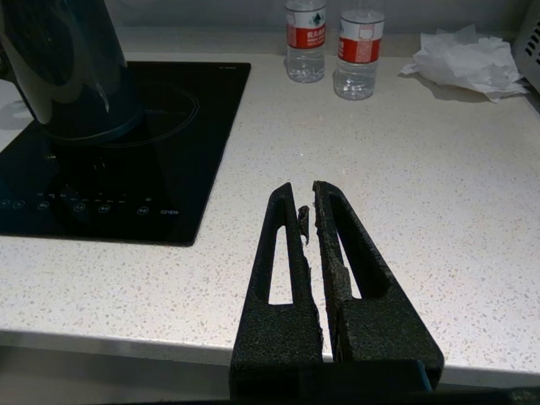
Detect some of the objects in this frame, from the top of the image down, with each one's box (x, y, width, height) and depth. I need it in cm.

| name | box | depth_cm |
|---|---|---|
| clear plastic water bottle | [286, 0, 40, 83] | 53.1 |
| clear plastic water bottle | [334, 0, 51, 100] | 47.8 |
| crumpled white tissue | [401, 25, 127, 77] | 53.4 |

